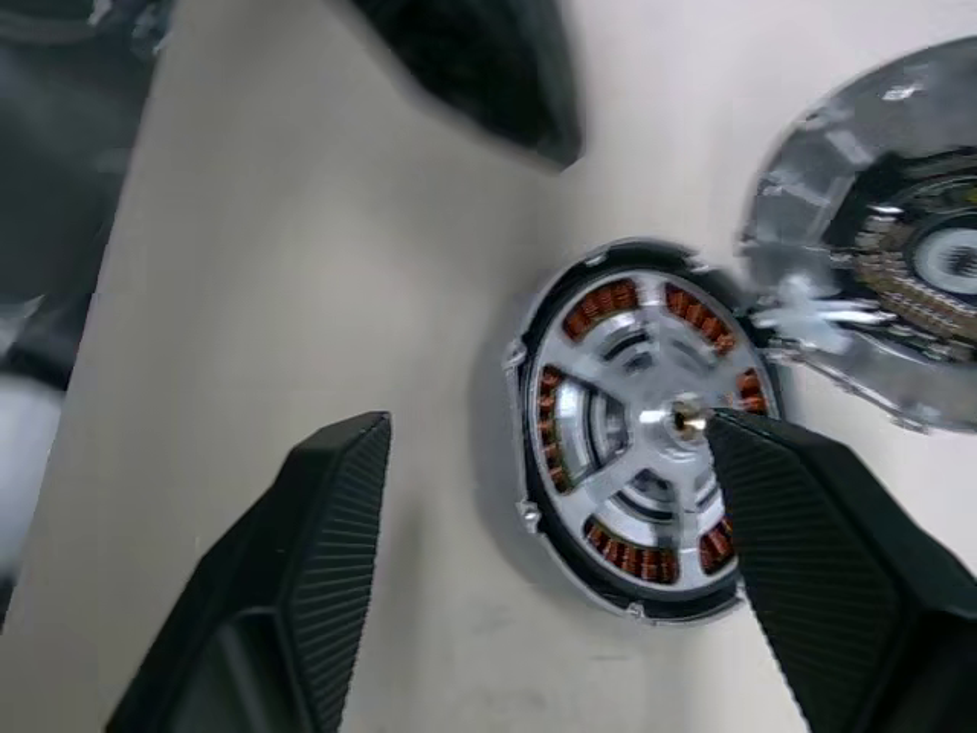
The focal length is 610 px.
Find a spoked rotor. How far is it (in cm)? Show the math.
Position in the image: (641, 458)
Edges: (596, 600), (674, 247)
Apparent size = sqrt((674 - 596)**2 + (600 - 247)**2) = 362 px
Actual size ~ 9.6 cm
Depth = focal length * actual size / apparent size = 610 * 9.6 / 362 = 16.2 cm
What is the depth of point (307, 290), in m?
0.142
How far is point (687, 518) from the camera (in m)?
0.154
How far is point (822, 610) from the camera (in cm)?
6.9
